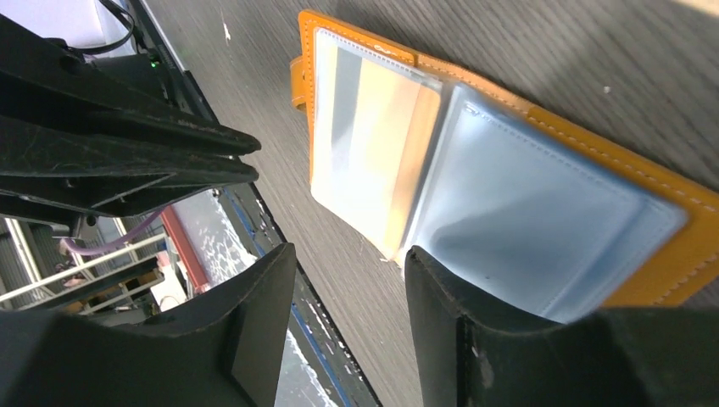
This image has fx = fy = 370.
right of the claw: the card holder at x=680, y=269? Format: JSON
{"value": true}
